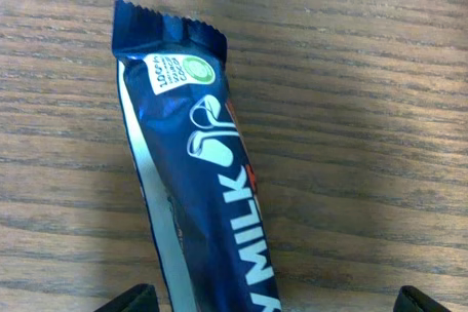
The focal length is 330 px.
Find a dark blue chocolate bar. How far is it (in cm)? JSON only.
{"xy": [194, 169], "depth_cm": 8.8}
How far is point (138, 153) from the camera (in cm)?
10.0
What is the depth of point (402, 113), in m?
0.125
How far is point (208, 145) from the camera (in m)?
0.088
